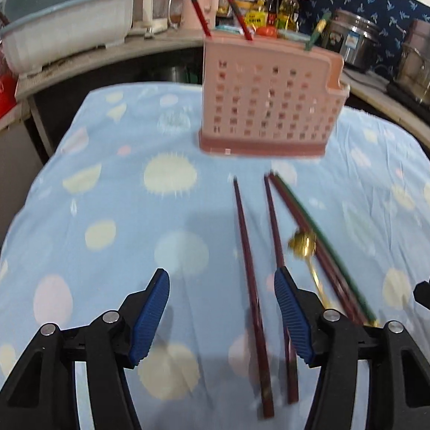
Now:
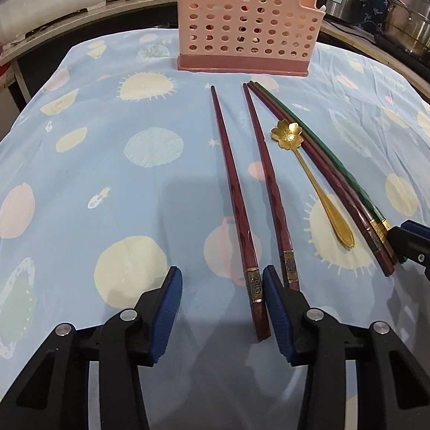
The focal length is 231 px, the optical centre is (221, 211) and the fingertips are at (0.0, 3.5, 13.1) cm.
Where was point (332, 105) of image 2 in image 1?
[345, 195]
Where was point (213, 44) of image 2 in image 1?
[237, 128]
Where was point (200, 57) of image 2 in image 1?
[223, 140]
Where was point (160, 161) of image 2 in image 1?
[189, 271]
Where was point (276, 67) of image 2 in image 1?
[296, 150]
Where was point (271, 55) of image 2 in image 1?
[293, 139]
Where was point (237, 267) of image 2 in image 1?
[254, 369]
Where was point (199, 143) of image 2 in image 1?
[223, 252]
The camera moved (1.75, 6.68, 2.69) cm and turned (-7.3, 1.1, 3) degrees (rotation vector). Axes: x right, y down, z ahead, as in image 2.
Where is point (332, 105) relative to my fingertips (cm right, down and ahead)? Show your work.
Same point in image 1: (345, 195)
Lens distortion: too large to triangulate
Depth by eye ≈ 23.4 cm
Right of the camera ≈ 13.5 cm
Down from the camera ≈ -12.9 cm
Offset = (right, down, depth) - fingertips = (13.5, -12.9, 23.4) - (0.0, 3.5, 13.1) = (13.5, -16.4, 10.3) cm
If I closed now, would that point be between the fingertips? no
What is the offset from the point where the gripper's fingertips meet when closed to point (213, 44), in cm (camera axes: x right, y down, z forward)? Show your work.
Same point in image 1: (237, 128)
Lens distortion: too large to triangulate
Depth by eye ≈ 22.3 cm
Right of the camera ≈ -0.9 cm
Down from the camera ≈ -20.0 cm
Offset = (right, down, depth) - fingertips = (-0.9, -20.0, 22.3) - (0.0, 3.5, 13.1) = (-0.9, -23.5, 9.2) cm
If I closed now, would that point be between the fingertips? no
